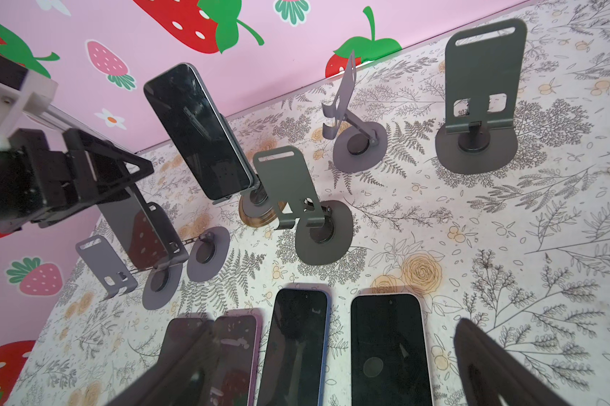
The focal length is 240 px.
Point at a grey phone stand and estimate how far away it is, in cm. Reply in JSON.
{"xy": [483, 62], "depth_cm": 20.5}
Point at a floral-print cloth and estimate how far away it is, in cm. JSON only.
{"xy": [543, 248], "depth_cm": 21.5}
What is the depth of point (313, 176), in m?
0.363
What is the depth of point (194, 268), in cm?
37.8
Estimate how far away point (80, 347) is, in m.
0.408
